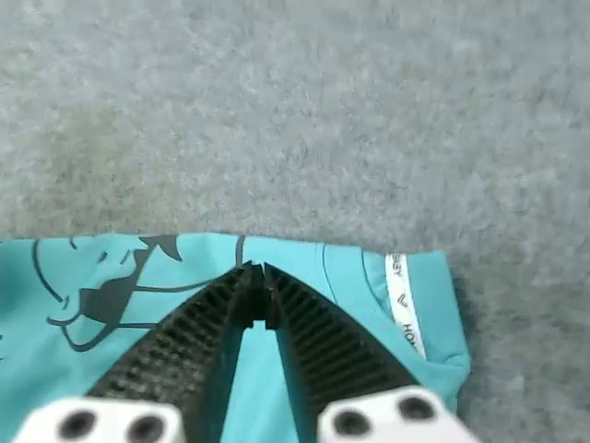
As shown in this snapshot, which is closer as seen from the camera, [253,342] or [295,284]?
[295,284]

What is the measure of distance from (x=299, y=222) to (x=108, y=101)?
17.4cm

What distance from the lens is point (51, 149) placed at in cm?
30.2

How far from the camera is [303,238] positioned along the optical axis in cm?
23.3

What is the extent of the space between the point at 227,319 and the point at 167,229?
16.6cm

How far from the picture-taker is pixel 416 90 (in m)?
0.24

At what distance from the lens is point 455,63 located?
24.2 centimetres

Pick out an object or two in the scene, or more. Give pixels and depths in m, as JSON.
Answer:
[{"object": "shirt", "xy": [355, 288], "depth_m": 0.214}, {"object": "collar tag", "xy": [403, 299], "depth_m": 0.208}]

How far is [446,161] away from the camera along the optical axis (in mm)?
226

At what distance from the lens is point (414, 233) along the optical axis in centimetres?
21.9

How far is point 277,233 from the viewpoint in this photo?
23.8cm

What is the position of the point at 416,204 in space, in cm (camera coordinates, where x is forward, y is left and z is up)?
(22.3, -6.7, 0.6)

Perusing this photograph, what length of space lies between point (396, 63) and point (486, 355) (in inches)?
6.63

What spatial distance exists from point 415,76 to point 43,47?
0.958 feet

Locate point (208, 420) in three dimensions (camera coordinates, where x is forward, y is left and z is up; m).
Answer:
(0.087, 0.017, -0.042)

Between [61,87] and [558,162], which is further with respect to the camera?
[61,87]

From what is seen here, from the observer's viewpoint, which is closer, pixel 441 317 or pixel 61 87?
pixel 441 317

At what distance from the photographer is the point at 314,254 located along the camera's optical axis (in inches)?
8.88
